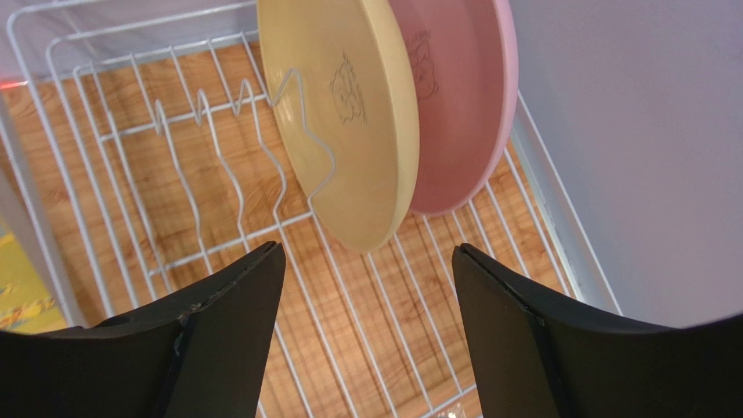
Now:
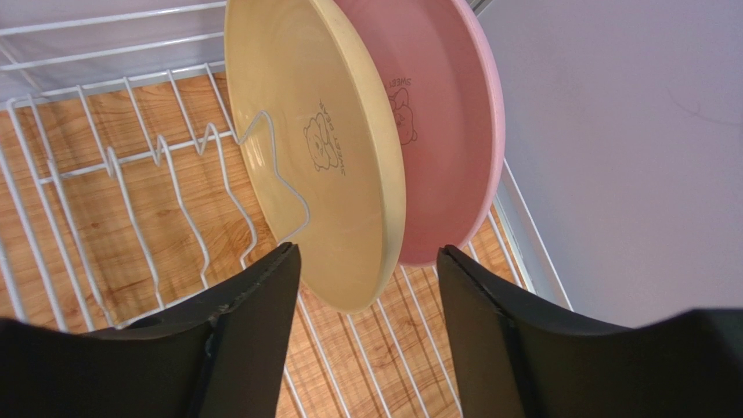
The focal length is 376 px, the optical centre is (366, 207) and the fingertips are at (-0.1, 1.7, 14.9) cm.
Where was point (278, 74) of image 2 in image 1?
[305, 31]
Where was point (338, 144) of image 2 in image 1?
[360, 92]
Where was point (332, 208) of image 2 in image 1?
[355, 154]
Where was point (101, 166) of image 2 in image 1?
[151, 125]
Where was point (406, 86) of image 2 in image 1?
[427, 38]
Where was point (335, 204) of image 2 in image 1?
[358, 150]
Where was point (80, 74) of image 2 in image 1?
[132, 45]
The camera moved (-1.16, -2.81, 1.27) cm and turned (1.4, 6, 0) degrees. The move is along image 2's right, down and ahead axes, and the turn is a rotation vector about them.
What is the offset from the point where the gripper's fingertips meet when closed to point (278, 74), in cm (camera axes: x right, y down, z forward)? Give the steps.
Match in image 1: (305, 31)
Lens distortion: small
Corrected for the turn = (305, 31) rotated by (-1.4, -6, 0) degrees = (265, 38)
Shift in y = 38 - 74 = -36 px
Pixels from centre = 38 - 207 = -169 px
Depth = (focal length * move down - pixels from centre * move ahead) / shift = (376 * (-2.81) - (-169) * 1.27) / (-36) = (-1056.56 - (-214.63)) / (-36) = -841.93 / (-36) = 23.4 cm
Right of the camera = (x - centre x) * depth / focal length = (278 - 366) * 23.4 / 376 = -5.5 cm
Down from the camera = (y - centre y) * depth / focal length = (74 - 207) * 23.4 / 376 = -8.3 cm
Offset = (right, down, depth) - fingertips = (-5.5, -8.3, 23.4) - (-0.1, 1.7, 14.9) = (-5.4, -10.0, 8.5) cm
Between the fingers? no
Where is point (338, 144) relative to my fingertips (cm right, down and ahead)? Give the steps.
Match in image 1: (360, 92)
Lens distortion: small
Corrected for the turn = (360, 92) rotated by (-1.4, -6, 0) degrees = (321, 101)
Shift in y = 101 - 144 = -43 px
Pixels from centre = 101 - 207 = -106 px
Depth = (focal length * move down - pixels from centre * move ahead) / shift = (376 * (-2.81) - (-106) * 1.27) / (-43) = (-1056.56 - (-134.62)) / (-43) = -921.94 / (-43) = 21.4 cm
Right of the camera = (x - centre x) * depth / focal length = (338 - 366) * 21.4 / 376 = -1.6 cm
Down from the camera = (y - centre y) * depth / focal length = (144 - 207) * 21.4 / 376 = -3.6 cm
Offset = (right, down, depth) - fingertips = (-1.6, -3.6, 21.4) - (-0.1, 1.7, 14.9) = (-1.5, -5.3, 6.5) cm
Between the fingers? no
